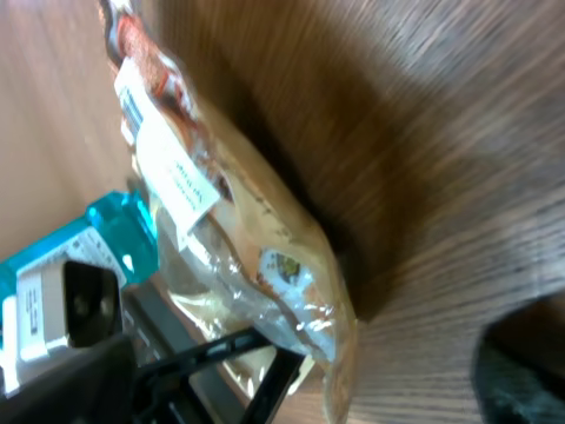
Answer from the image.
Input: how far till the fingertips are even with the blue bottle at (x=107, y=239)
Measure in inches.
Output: Approx. 8.0 inches.
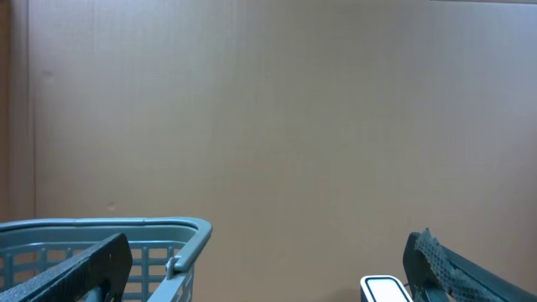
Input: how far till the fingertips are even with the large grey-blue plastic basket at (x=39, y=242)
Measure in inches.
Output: Approx. 8.1 inches.
